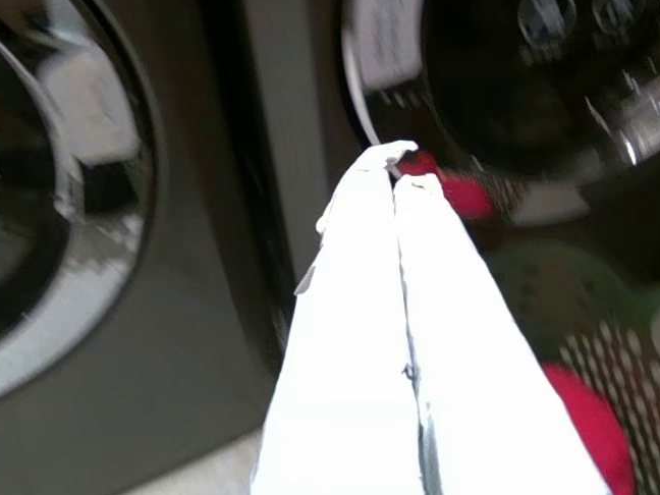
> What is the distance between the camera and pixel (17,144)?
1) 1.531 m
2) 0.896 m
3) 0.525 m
3
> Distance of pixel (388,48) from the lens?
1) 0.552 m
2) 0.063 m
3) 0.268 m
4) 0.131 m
1
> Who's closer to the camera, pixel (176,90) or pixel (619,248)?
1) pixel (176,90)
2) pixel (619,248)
1
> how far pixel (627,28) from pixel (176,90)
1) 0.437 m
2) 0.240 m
1
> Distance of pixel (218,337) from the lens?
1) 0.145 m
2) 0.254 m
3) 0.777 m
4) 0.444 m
3
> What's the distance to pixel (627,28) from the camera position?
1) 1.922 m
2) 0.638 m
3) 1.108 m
2
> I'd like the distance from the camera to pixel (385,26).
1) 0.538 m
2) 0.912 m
1
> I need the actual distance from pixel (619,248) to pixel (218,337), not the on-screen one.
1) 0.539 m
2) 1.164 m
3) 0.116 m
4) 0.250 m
1
